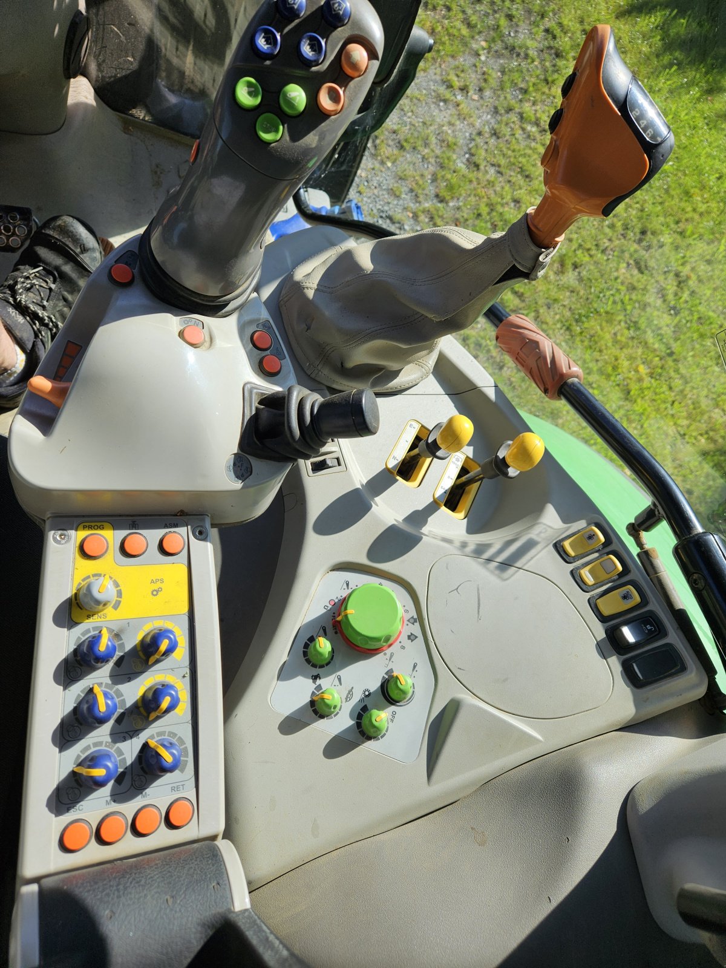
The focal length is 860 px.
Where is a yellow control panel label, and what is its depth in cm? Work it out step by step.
Position in the image: (128, 582)
Edges: (74, 564), (188, 603)
Size in the image = sqrt((188 - 74)^2 + (603 - 564)^2) = 120 px
Actual size: about 7.0 cm
Distance from the camera = focal length * actual size / size in the image = 860 * 7.0 / 120 = 50.2 cm
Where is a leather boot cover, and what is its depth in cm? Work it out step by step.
Position in the image: (398, 301)
Edges: (291, 343), (555, 249)
Size in the image = sqrt((555 - 291)^2 + (343 - 249)^2) = 280 px
Actual size: about 21.0 cm
Distance from the camera = focal length * actual size / size in the image = 860 * 21.0 / 280 = 64.5 cm
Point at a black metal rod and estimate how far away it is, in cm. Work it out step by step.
Position in the image: (635, 459)
Edges: (567, 382), (699, 532)
Size in the image = sqrt((699 - 567)^2 + (532 - 382)^2) = 200 px
Actual size: about 16.0 cm
Distance from the camera = focal length * actual size / size in the image = 860 * 16.0 / 200 = 68.8 cm
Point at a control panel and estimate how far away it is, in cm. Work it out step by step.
Position in the image: (124, 693)
Edges: (106, 859), (138, 519)
Size in the image = sqrt((138 - 106)^2 + (859 - 519)^2) = 342 px
Actual size: about 18.8 cm
Distance from the camera = focal length * actual size / size in the image = 860 * 18.8 / 342 = 47.3 cm
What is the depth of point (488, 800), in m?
0.584
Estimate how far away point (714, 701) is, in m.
0.631
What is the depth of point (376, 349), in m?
0.670
